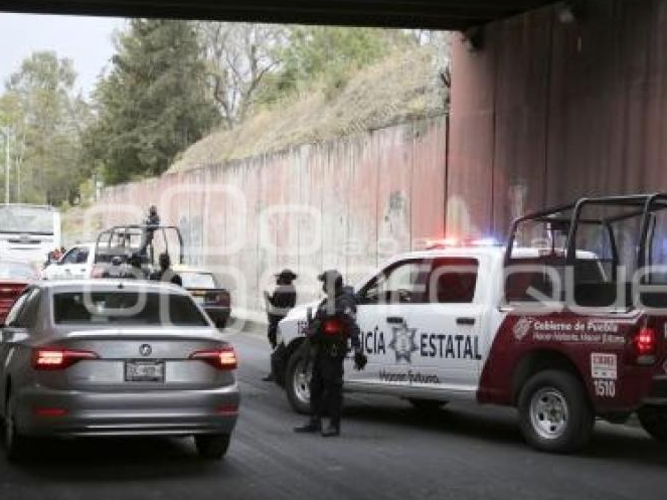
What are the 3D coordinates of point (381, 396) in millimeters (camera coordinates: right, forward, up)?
(609, 13528, -1853)

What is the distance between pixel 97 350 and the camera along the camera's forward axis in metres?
7.99

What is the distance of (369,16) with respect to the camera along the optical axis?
18381 millimetres

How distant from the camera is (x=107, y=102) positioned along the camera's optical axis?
63077 mm

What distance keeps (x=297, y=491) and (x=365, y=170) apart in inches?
633

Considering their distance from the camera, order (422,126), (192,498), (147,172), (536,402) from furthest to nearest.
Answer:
(147,172) → (422,126) → (536,402) → (192,498)

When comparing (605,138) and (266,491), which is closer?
(266,491)

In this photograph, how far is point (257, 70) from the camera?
71415 millimetres

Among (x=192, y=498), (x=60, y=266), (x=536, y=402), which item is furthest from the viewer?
(x=60, y=266)

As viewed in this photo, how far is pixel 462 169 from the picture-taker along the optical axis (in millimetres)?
19074

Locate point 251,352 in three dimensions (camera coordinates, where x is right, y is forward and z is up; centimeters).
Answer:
(-148, 1937, -185)

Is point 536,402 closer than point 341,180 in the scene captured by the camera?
Yes

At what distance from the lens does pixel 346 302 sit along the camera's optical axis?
10568 millimetres

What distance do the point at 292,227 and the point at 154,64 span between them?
3639 cm

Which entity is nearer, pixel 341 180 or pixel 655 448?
pixel 655 448

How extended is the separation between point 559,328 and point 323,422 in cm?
297

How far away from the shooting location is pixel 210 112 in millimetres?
61501

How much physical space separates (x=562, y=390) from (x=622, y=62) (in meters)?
6.77

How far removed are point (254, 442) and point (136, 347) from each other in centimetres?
214

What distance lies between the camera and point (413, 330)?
428 inches

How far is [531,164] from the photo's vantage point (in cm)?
1661

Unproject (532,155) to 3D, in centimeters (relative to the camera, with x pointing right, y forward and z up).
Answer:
(309, 1660, 147)

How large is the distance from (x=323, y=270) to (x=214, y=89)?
47790 millimetres
